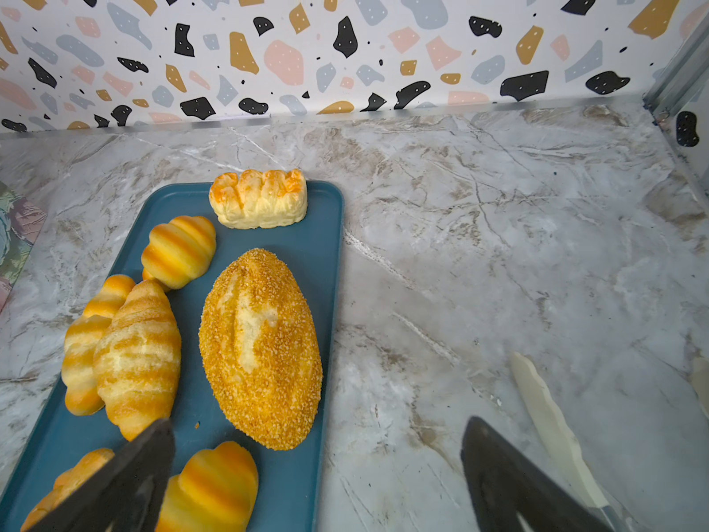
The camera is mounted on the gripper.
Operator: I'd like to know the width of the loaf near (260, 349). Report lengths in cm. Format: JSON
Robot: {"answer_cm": 9.3}
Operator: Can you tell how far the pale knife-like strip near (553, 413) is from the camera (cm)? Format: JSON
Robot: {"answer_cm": 20.1}
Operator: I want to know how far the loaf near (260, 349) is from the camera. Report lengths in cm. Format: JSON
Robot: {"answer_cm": 23.0}
